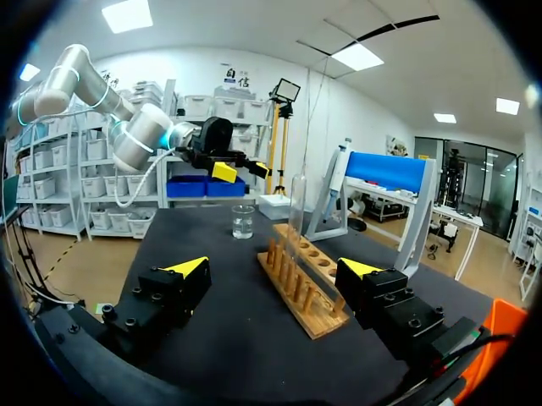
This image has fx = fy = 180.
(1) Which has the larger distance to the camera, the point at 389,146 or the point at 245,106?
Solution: the point at 389,146
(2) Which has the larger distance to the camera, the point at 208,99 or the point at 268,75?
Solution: the point at 268,75
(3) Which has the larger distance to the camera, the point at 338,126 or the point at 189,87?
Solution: the point at 338,126
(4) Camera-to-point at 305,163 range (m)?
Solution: 2.76 m
